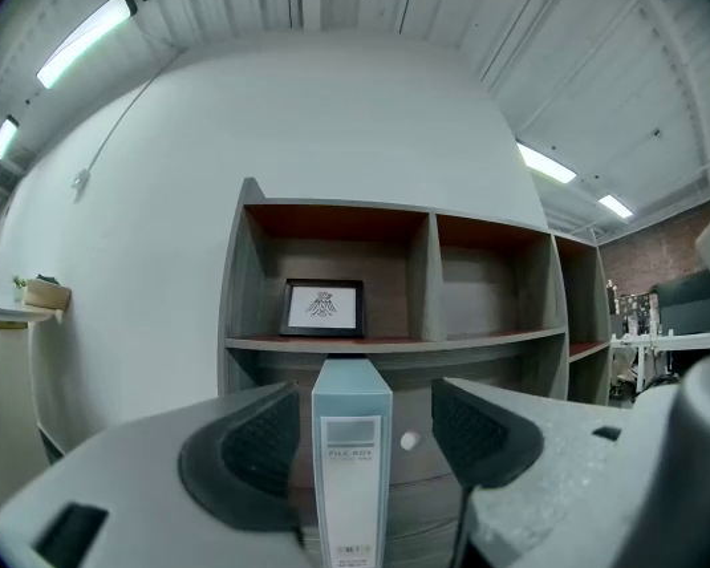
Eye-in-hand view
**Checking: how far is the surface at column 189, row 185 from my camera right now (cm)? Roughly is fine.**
43 centimeters.

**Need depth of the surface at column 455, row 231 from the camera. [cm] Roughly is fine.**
I'd say 36 centimeters.

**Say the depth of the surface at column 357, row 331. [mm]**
The camera is 346 millimeters from the surface at column 357, row 331.

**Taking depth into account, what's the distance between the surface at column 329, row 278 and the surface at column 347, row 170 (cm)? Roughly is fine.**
Looks like 28 centimeters.

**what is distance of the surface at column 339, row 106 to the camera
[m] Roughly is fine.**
The surface at column 339, row 106 sits about 0.51 meters away.

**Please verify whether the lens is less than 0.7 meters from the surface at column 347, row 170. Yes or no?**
Yes.

